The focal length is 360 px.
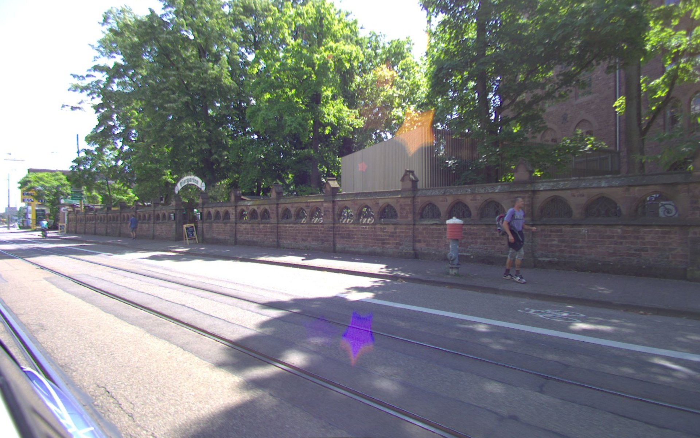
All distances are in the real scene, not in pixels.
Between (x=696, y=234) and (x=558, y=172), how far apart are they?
15.3 feet

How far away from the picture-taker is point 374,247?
12.8 metres

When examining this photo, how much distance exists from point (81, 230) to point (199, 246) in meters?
27.4

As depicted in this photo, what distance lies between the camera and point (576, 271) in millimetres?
8753

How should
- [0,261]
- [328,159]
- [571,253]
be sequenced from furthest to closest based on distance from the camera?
[328,159]
[0,261]
[571,253]

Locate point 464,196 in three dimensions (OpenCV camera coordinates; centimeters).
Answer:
(350, -59, 1062)

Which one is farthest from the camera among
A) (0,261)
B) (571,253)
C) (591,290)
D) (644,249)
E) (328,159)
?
(328,159)

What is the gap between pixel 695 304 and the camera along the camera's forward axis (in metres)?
5.86

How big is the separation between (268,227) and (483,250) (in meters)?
9.88

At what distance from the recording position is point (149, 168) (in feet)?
98.7

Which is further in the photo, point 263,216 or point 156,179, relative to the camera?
point 156,179

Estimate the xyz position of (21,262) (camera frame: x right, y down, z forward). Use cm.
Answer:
(-1185, 160, 1334)

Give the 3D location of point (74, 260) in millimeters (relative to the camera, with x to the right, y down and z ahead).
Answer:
(-10650, 1615, 14362)

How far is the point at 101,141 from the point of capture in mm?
34463

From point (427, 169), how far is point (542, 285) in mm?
6458

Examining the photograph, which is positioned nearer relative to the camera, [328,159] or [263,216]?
[263,216]

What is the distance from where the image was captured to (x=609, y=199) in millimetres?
8522

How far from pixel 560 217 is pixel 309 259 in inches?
306

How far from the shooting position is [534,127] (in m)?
11.5

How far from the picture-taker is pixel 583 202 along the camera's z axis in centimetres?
872

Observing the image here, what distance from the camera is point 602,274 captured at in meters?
8.36

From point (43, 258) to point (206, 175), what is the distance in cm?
1154

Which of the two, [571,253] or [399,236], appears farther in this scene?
[399,236]
